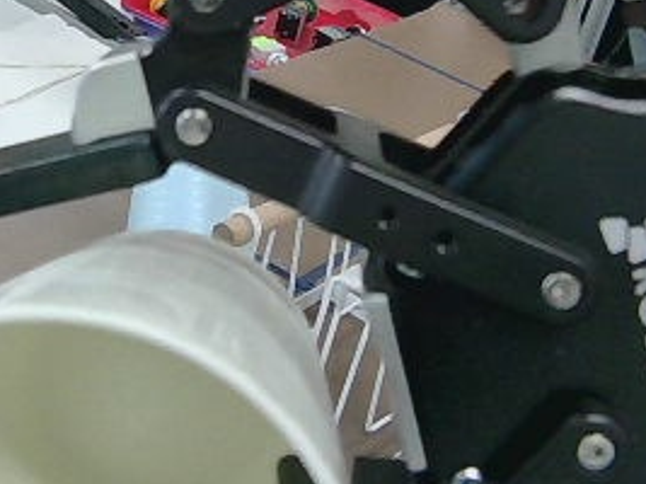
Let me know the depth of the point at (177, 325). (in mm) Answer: Roughly 144 millimetres from the viewpoint.
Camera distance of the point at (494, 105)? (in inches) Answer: Its depth is about 6.7 inches.
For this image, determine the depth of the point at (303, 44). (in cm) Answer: Roughly 134.6 centimetres.
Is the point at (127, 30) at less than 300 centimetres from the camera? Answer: yes
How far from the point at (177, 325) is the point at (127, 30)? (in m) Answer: About 1.140 metres apart.
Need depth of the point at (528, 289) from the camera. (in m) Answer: 0.162 metres from the camera.
